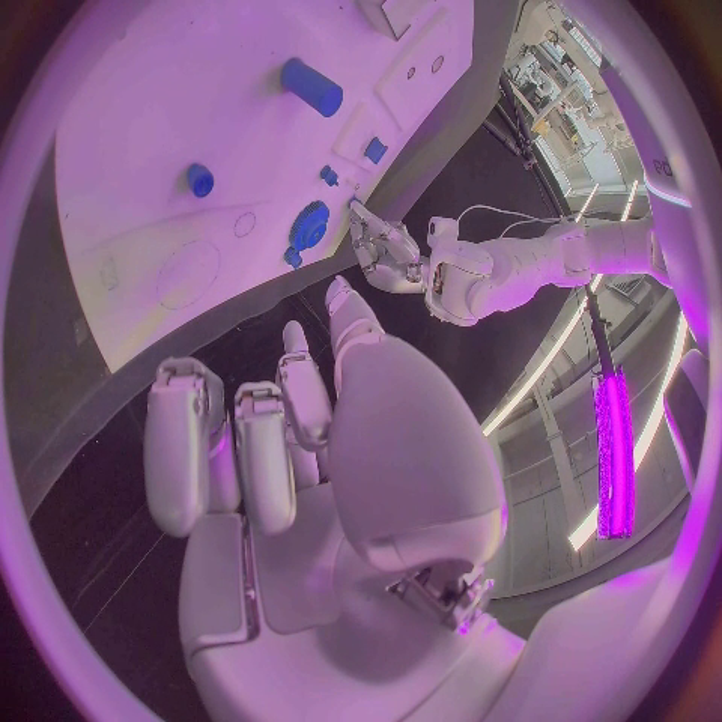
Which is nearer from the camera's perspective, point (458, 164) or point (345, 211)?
point (345, 211)

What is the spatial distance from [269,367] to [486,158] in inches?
42.50

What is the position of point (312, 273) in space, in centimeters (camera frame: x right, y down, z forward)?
(-8.9, -14.7, 40.4)

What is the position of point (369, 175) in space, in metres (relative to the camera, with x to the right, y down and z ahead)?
(0.023, -0.231, 0.264)

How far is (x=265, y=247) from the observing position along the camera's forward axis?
21.2cm

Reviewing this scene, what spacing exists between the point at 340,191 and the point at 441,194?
573 millimetres

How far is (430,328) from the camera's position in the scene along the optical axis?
105.4 cm

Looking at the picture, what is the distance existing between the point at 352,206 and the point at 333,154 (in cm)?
11.4

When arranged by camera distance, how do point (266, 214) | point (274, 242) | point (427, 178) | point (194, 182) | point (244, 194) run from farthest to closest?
point (427, 178), point (274, 242), point (266, 214), point (244, 194), point (194, 182)

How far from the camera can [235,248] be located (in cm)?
17.0

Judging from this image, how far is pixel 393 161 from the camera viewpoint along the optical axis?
280mm

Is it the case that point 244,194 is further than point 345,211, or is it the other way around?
point 345,211

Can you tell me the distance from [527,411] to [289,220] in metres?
3.012

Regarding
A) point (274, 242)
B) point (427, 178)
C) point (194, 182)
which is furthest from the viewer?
point (427, 178)

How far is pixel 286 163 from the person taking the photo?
0.140 metres

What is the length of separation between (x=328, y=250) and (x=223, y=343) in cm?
56.7

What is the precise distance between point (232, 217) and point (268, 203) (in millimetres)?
40

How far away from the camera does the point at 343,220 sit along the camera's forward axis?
330 millimetres

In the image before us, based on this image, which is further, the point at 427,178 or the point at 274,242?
the point at 427,178

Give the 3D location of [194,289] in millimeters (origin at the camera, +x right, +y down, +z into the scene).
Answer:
(-154, -55, 155)

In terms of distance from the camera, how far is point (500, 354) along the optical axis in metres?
1.024

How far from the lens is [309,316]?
102.9cm

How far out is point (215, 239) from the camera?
0.140m
